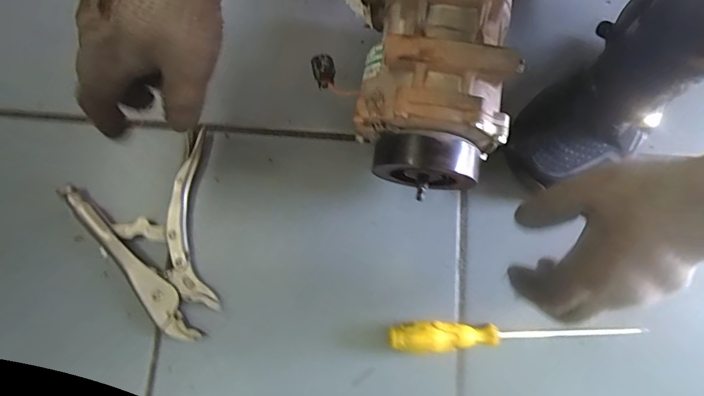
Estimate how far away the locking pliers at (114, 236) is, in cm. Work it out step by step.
Edges: (204, 128), (186, 341)
Real size parallel to the image plane ~ 21.9 cm
Size in the image = sqrt((204 - 186)**2 + (341 - 128)**2) = 214 px
Focal length ~ 400 px
Distance from the camera = focal length * real size / size in the image = 400 * 21.9 / 214 = 40.9 cm
